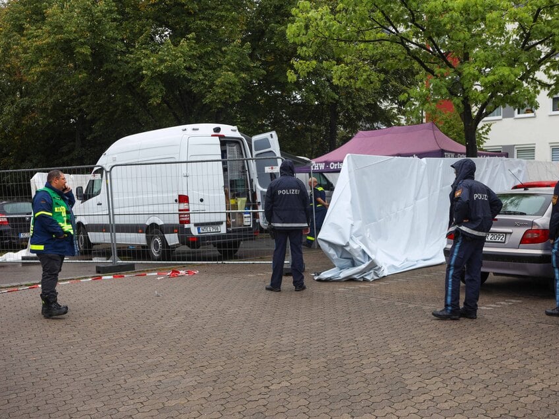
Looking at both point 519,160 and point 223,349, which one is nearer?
point 223,349

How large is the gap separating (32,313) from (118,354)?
2522 millimetres

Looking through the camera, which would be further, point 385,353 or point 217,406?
point 385,353

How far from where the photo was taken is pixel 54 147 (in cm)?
2864

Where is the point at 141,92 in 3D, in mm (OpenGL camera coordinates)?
(-4763, 4047, -21342)

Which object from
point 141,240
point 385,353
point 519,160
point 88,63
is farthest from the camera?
point 88,63

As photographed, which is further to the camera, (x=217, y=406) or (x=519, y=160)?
(x=519, y=160)

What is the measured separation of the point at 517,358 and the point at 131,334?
3.75 meters

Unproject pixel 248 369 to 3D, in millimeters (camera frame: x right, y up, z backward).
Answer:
(-255, -1313, -5069)

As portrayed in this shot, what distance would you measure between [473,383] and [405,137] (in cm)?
1247

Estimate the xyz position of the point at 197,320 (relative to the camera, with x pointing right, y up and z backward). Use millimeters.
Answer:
(-925, -1258, -6975)

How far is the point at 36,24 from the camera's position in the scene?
838 inches

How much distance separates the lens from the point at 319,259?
41.7 feet

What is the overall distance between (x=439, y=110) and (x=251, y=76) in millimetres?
7590

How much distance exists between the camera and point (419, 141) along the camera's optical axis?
51.8 feet

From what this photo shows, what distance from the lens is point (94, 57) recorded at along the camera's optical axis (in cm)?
2094

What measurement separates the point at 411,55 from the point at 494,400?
501 inches

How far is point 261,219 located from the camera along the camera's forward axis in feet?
35.8

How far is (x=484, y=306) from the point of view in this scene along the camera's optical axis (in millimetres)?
7522

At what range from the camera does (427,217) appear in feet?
38.8

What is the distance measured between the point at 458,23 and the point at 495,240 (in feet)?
23.3

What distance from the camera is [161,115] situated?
2321 cm

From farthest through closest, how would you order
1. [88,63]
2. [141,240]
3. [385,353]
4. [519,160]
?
1. [88,63]
2. [519,160]
3. [141,240]
4. [385,353]
